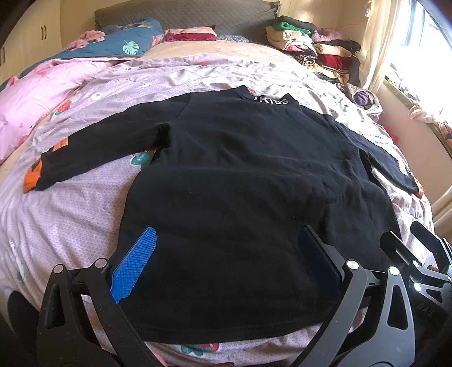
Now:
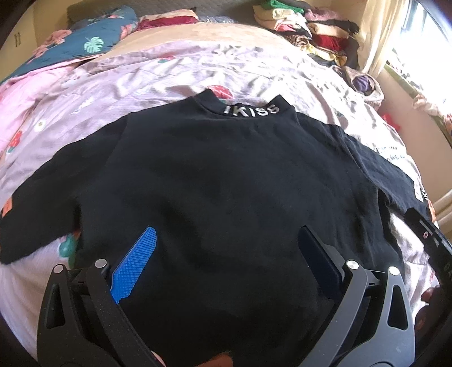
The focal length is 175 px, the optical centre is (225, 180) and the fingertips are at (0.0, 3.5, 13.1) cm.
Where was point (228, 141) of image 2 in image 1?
[258, 112]
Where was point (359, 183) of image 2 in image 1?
[345, 145]
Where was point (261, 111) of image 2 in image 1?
[276, 101]
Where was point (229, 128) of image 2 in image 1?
[258, 106]
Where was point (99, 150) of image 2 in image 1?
[171, 109]
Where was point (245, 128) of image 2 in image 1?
[267, 108]
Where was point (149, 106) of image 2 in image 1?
[202, 91]
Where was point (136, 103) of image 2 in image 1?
[190, 89]
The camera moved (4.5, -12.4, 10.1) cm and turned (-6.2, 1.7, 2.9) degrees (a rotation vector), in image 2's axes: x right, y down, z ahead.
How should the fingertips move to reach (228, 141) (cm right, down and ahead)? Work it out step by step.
Match in image 1: (258, 112)
Lens distortion: too large to triangulate
Depth ~ 20.9 cm
Right of the camera ~ 0.3 cm
Down from the camera ~ -4.8 cm
Offset = (right, down, depth) - fingertips = (0.3, -4.8, 20.9) - (0.0, 3.5, 13.1) = (0.3, -8.3, 7.8) cm
Is that point where the fingertips would close? no
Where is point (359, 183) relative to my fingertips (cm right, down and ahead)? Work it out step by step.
Match in image 1: (345, 145)
Lens distortion: too large to triangulate
Depth ~ 20.0 cm
Right of the camera ~ 19.5 cm
Down from the camera ~ 0.5 cm
Offset = (right, down, depth) - fingertips = (19.5, 0.5, 20.0) - (0.0, 3.5, 13.1) = (19.5, -3.0, 6.9) cm
Is that point where the fingertips would close? no
